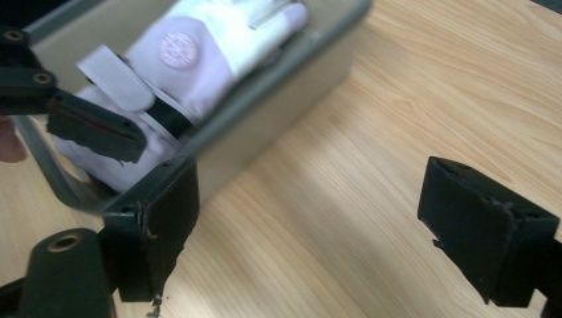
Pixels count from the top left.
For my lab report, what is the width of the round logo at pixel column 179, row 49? 2.9 centimeters
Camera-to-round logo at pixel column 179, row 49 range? 22.2 centimeters
